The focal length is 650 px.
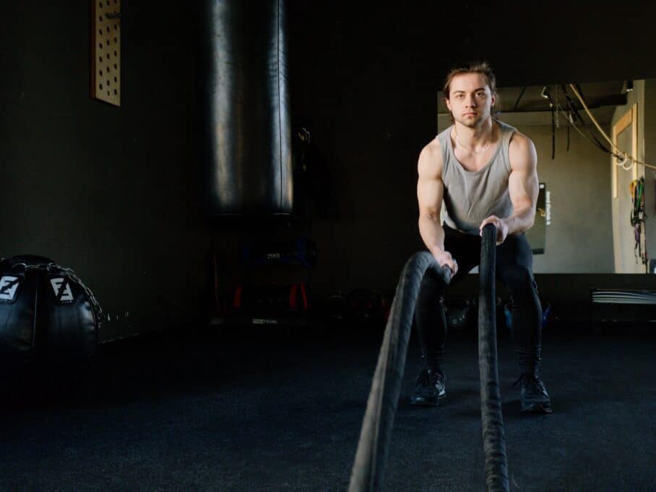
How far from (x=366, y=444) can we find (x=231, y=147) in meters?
2.84

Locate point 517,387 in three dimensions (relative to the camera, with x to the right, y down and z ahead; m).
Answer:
(0.75, 0.56, 2.58)

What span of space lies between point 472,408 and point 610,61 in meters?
3.24

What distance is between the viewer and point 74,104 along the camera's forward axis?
11.2 ft

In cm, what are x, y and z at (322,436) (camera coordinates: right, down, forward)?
(-1, 56, 192)

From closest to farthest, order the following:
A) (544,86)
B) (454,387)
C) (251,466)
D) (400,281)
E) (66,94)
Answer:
(400,281), (251,466), (454,387), (66,94), (544,86)

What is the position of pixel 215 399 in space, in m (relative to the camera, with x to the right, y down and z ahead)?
(-0.42, 0.57, 2.40)

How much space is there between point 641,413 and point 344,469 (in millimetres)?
1140

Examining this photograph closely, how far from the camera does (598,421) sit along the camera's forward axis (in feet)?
6.82

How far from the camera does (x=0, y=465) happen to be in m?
1.64

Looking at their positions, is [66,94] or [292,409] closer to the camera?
[292,409]

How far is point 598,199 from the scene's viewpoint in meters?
5.22

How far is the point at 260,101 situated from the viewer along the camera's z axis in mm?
3492

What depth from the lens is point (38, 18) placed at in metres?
3.17

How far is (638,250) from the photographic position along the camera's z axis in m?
4.65

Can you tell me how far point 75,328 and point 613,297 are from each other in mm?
3441

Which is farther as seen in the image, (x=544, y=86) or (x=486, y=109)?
(x=544, y=86)

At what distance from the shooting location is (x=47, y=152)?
10.6 feet

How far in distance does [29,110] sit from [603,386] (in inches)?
112

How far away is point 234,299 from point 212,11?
1.98 metres

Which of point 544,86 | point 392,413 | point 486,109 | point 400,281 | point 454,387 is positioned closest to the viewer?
point 392,413

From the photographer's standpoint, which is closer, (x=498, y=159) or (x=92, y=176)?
(x=498, y=159)

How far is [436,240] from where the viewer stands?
206 centimetres
